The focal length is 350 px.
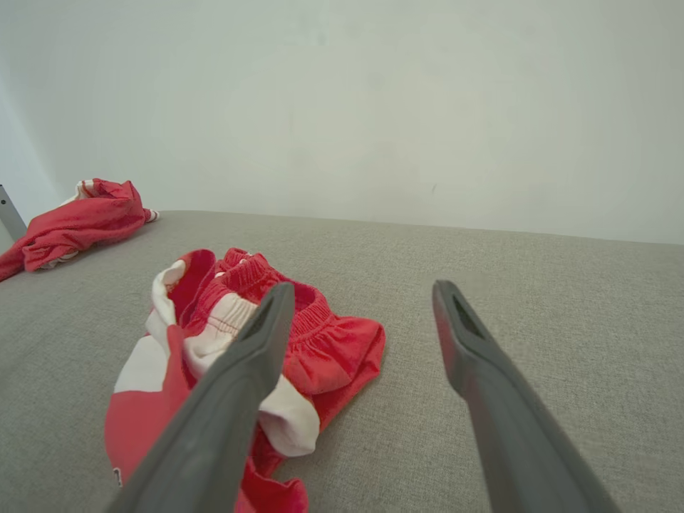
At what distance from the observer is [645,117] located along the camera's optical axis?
44.3 cm

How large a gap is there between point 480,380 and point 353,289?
25.3 centimetres

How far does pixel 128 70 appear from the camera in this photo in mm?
808

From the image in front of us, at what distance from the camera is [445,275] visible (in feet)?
1.069

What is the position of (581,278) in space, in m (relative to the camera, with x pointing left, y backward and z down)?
(-0.221, -0.298, 0.019)

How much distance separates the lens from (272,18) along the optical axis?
2.038 feet

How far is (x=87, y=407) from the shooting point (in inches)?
10.10

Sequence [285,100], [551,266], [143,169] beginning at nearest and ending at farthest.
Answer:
[551,266], [285,100], [143,169]

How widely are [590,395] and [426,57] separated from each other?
20.53 inches

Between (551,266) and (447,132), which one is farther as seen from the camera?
(447,132)

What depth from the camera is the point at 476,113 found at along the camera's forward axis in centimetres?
53.9

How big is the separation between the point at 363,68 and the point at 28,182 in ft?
3.648

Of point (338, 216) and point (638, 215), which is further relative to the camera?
point (338, 216)

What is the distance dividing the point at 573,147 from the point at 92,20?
98.0cm

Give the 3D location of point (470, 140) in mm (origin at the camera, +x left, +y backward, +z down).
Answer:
(-207, -557, -188)

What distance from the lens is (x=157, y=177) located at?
0.909 meters

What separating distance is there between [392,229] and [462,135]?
22.7 centimetres

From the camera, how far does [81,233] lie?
48.3 cm

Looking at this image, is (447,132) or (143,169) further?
(143,169)

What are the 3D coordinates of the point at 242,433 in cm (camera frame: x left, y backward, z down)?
(2.1, -7.2, 3.7)

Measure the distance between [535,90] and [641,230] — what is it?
0.889 feet

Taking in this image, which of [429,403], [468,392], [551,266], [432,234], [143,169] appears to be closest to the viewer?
[468,392]

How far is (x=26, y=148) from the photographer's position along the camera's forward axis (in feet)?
3.595
